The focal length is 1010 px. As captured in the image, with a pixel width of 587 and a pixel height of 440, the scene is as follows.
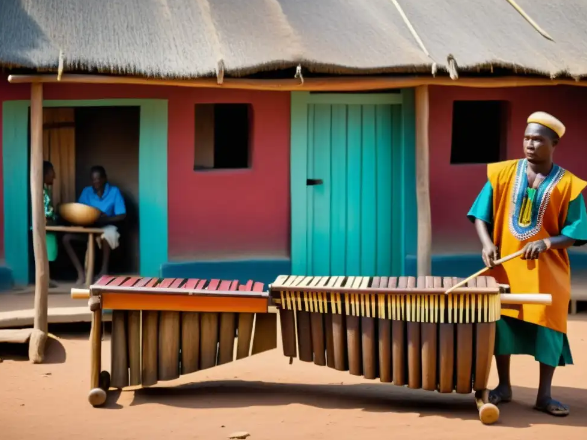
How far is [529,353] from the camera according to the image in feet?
20.6

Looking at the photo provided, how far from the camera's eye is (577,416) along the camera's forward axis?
632cm

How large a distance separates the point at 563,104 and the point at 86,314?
5.35 meters

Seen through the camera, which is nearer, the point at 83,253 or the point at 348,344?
the point at 348,344

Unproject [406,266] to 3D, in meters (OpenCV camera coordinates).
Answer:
(1.13, 0.46, 10.09)

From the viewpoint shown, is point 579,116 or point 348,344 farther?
point 579,116

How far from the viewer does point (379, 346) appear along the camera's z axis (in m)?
6.26

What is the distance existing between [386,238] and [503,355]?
3.95 m

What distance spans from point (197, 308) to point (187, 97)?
382 centimetres

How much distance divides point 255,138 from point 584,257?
12.2ft

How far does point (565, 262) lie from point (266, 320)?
1.90m

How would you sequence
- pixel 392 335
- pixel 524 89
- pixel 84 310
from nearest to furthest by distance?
pixel 392 335
pixel 84 310
pixel 524 89

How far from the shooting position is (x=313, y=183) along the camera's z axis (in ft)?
32.9

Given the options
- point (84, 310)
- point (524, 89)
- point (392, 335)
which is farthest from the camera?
point (524, 89)

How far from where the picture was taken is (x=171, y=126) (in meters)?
9.66

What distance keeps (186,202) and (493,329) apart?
172 inches

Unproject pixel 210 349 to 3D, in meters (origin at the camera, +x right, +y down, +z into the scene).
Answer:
(-0.52, 0.82, 6.40)

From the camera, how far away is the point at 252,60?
8.55 meters

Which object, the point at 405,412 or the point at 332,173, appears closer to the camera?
the point at 405,412

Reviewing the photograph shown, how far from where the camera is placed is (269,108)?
9.84 m

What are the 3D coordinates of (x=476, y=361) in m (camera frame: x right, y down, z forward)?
(1.11, 0.86, 6.12)

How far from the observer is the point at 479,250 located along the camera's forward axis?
33.9 ft

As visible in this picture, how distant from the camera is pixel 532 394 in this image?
6.93 meters
